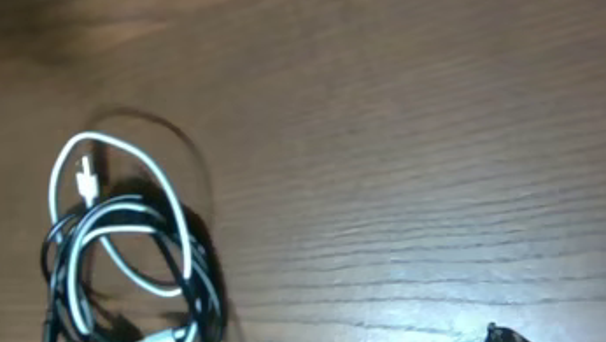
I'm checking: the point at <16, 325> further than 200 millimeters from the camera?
yep

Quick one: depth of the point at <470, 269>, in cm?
Its depth is about 26.1 centimeters.

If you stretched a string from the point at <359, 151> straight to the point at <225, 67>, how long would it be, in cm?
About 8.4 centimeters, straight-line.

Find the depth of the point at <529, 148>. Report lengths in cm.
The point at <529, 148> sits about 24.6 centimeters away.

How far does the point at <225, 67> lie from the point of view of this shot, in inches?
The camera is 11.6 inches from the point at <225, 67>.

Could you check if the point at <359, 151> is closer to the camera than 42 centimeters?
yep

